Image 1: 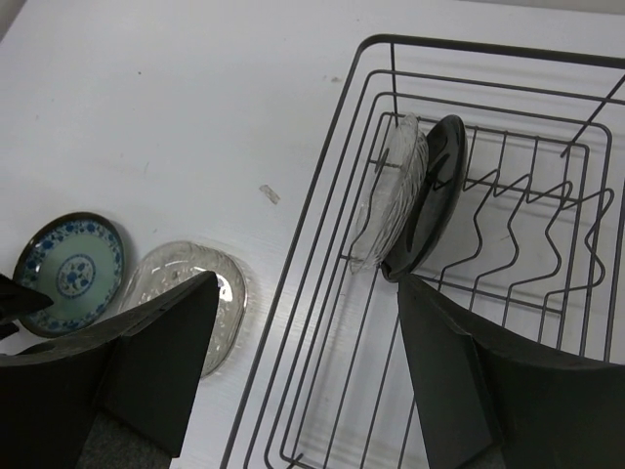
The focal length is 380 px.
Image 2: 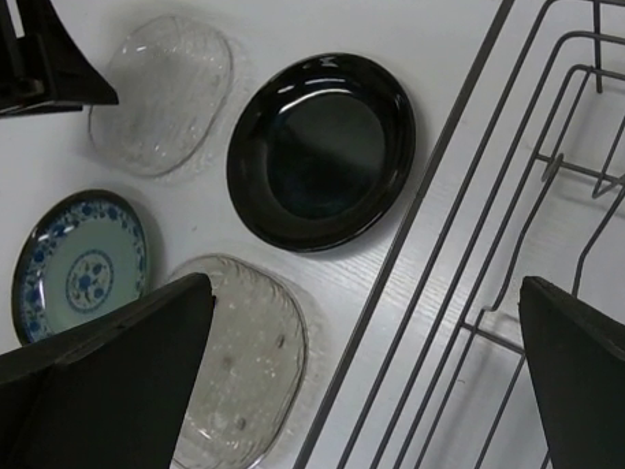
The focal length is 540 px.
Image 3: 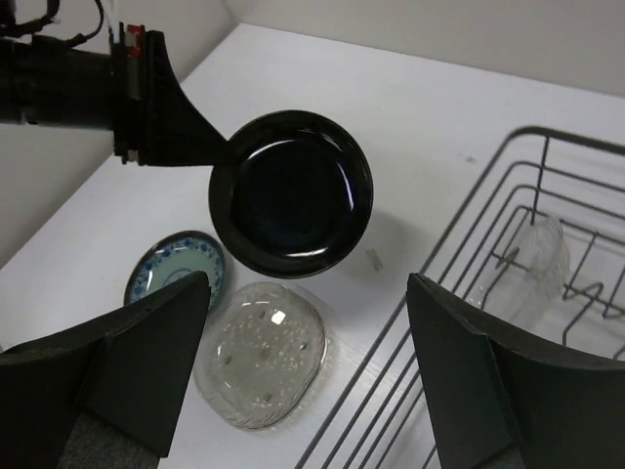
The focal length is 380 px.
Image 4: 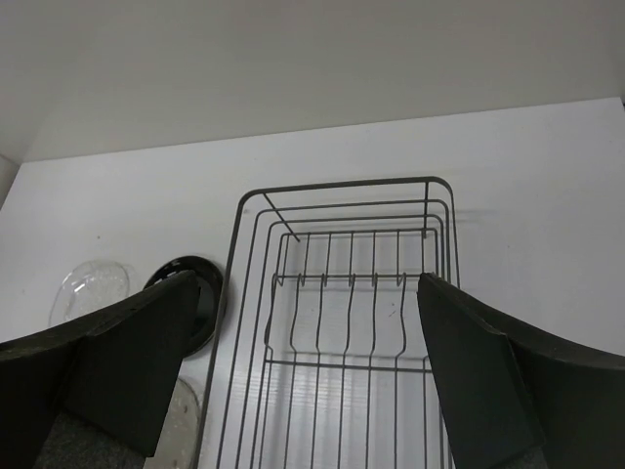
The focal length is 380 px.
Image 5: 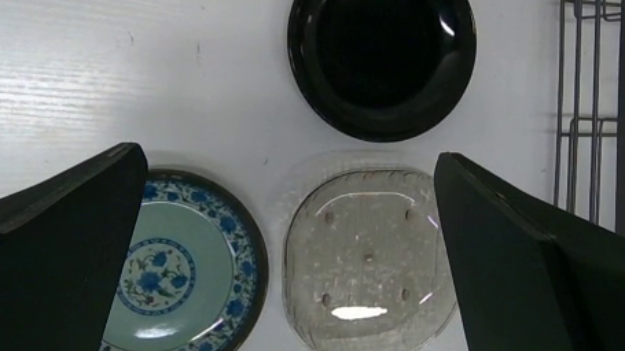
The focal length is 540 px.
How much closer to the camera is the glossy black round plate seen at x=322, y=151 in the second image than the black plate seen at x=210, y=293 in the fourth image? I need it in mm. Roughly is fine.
157 mm.
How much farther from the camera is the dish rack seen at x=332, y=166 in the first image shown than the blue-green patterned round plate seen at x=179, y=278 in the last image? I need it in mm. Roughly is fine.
67 mm.
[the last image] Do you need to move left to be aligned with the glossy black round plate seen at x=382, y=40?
No.
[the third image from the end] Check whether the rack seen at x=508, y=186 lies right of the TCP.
Yes.
